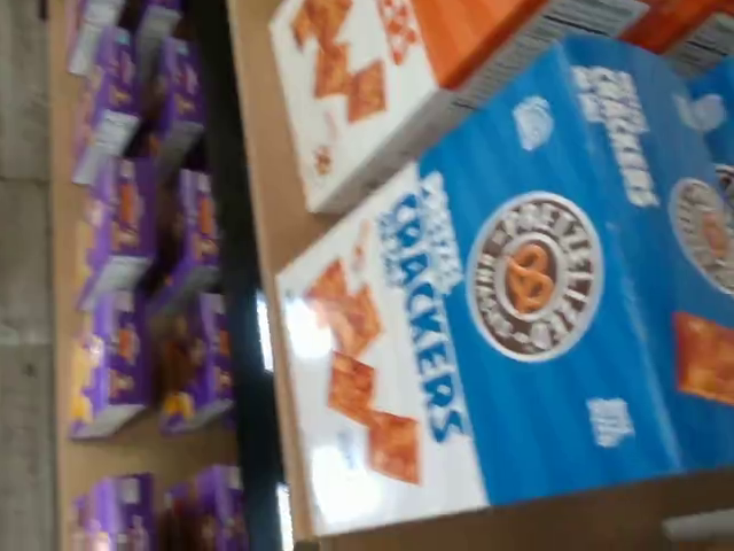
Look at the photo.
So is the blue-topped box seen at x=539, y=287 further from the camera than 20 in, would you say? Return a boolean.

False

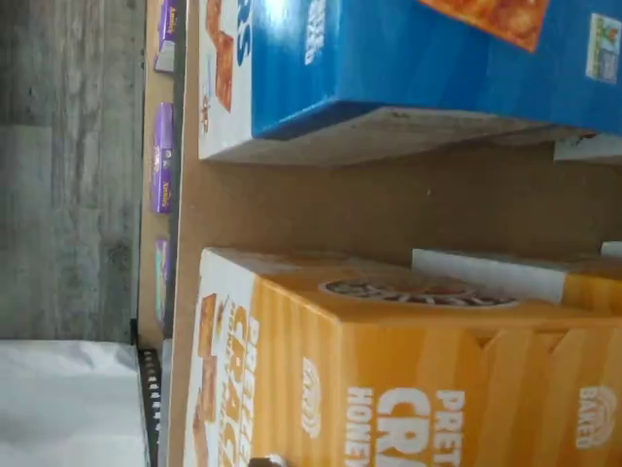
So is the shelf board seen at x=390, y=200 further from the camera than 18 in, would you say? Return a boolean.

False

